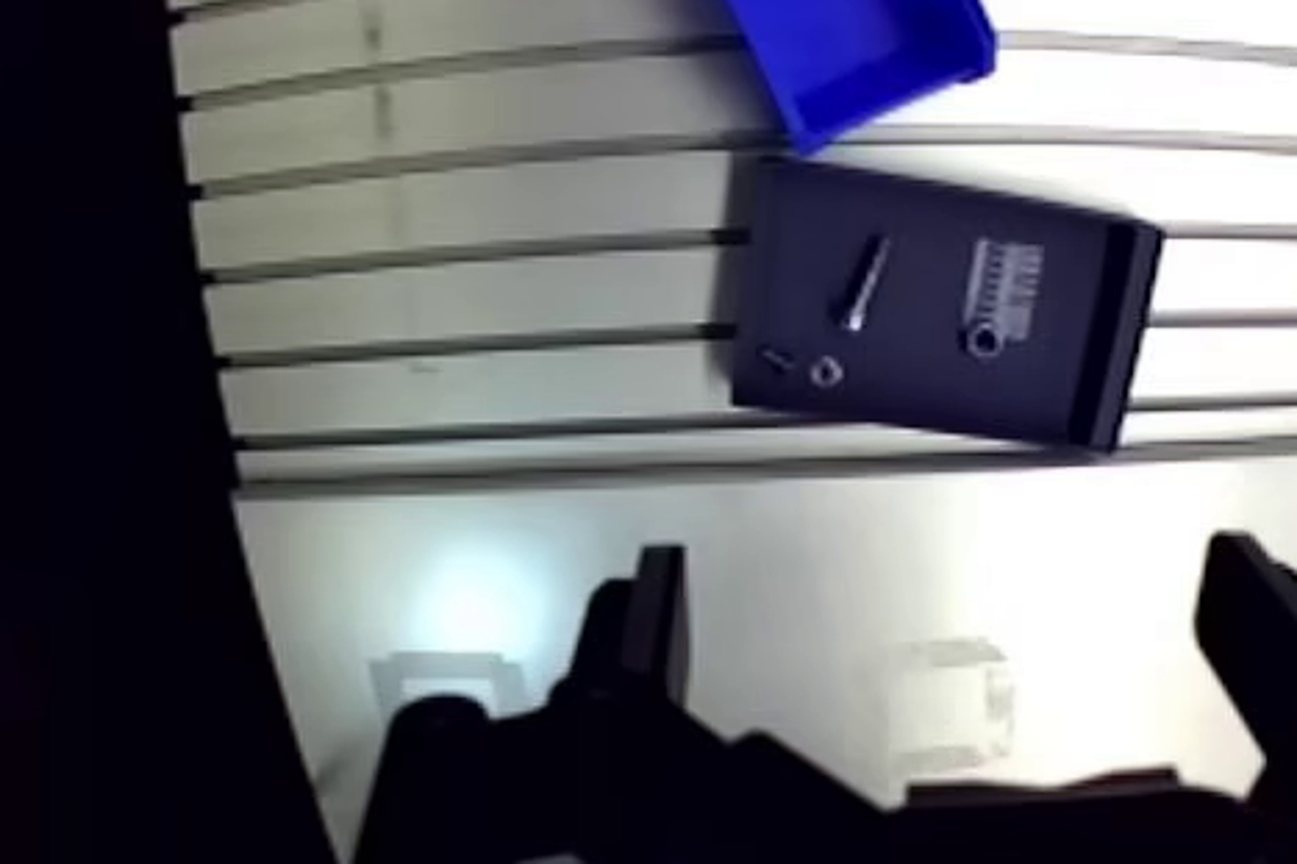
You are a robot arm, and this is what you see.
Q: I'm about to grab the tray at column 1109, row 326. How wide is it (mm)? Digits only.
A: 131
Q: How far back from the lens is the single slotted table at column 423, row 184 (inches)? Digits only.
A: 20.7
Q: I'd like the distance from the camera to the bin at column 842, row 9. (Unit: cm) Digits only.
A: 49.8
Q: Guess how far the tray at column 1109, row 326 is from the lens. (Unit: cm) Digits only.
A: 53.7
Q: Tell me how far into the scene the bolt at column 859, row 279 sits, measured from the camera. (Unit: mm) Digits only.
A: 538
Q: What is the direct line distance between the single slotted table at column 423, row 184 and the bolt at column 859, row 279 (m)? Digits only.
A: 0.232
